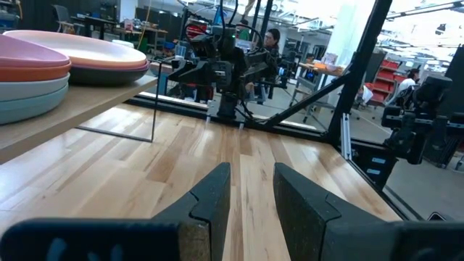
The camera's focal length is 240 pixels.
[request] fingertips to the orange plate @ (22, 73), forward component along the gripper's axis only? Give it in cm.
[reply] 8.3 cm.
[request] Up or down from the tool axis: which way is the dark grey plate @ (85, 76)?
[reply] Up.
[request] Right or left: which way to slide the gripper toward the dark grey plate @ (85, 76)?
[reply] Left.
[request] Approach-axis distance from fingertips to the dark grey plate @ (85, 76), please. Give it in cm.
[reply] 21.8 cm.
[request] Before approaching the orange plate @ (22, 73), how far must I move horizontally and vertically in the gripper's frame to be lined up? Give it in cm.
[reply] 17.0 cm left and 3.7 cm up.
